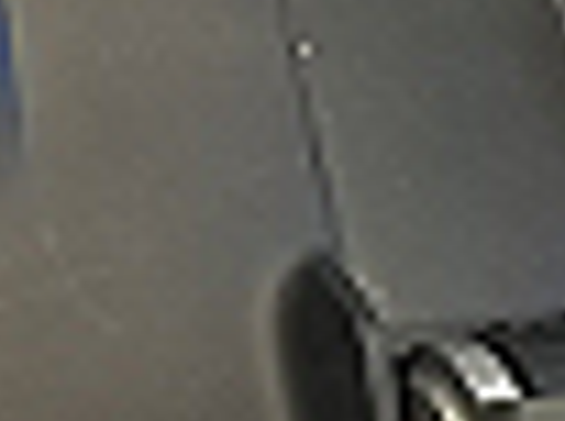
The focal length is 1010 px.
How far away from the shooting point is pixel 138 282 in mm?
434

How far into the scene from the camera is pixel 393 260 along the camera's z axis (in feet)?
1.600

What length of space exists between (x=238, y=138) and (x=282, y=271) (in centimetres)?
6.6

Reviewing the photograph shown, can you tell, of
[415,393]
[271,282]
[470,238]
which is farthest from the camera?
[470,238]

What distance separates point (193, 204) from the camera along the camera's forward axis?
45.0cm

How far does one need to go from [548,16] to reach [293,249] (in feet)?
0.761

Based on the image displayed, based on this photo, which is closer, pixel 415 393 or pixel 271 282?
pixel 415 393

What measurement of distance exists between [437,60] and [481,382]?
232 millimetres

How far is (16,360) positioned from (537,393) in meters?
0.209

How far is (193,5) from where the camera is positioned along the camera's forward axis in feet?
1.595

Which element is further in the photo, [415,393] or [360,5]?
[360,5]

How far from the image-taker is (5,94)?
0.454 m

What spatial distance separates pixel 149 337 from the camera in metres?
0.426

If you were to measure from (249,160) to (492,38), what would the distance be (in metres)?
0.179

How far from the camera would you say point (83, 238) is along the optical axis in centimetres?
43.8

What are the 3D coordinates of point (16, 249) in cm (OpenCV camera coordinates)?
(-10.9, 1.7, 43.2)

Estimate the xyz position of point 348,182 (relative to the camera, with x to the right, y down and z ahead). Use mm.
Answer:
(34, -13, 503)

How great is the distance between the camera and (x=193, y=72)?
1.554ft

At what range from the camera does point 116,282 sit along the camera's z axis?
1.419 ft

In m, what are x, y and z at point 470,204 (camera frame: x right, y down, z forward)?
(0.097, -0.003, 0.509)

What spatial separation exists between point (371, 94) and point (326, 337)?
160 millimetres

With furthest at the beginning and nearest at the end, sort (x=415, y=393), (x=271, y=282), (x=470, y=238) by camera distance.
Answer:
1. (x=470, y=238)
2. (x=271, y=282)
3. (x=415, y=393)
